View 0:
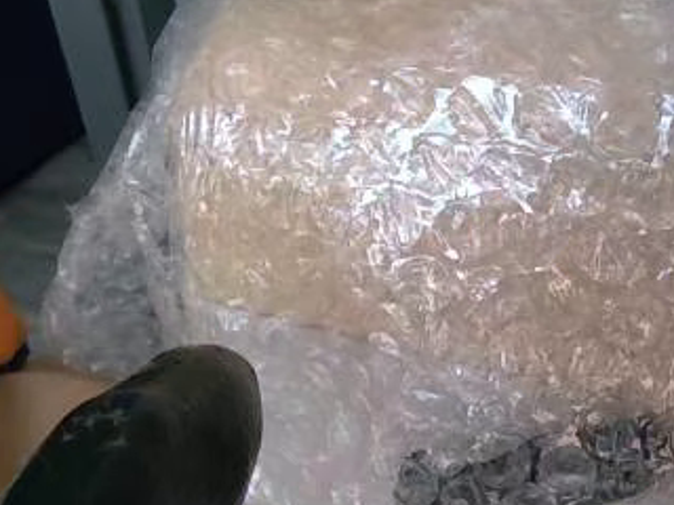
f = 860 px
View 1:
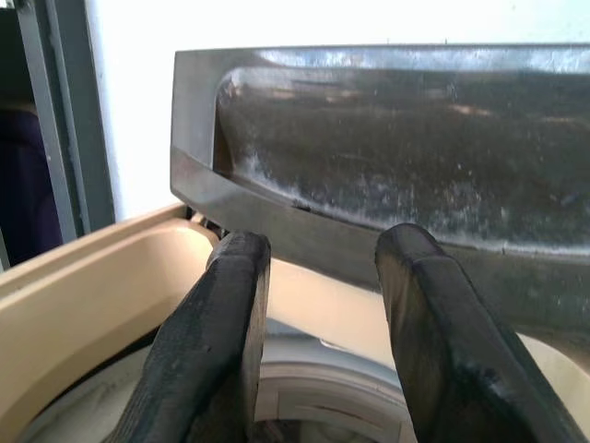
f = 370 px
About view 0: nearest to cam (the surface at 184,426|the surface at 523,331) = the surface at 184,426
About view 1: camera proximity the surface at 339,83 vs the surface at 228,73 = the surface at 339,83
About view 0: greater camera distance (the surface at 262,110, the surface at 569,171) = the surface at 262,110
